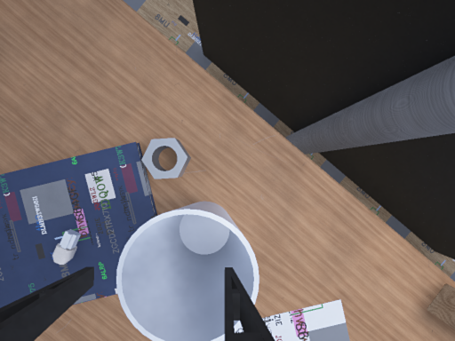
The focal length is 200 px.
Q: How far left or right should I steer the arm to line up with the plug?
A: About 11.7 cm to the left.
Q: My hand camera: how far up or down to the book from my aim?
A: Shift 2.4 cm up to line up.
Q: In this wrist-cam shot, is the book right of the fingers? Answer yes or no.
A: No
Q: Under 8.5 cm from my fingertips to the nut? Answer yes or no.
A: No
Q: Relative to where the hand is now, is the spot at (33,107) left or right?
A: Left, as far as I can tell.
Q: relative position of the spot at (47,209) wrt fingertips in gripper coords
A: The fingertips need to go 14.5 cm to the left, 1.9 cm up and 9.7 cm forward.
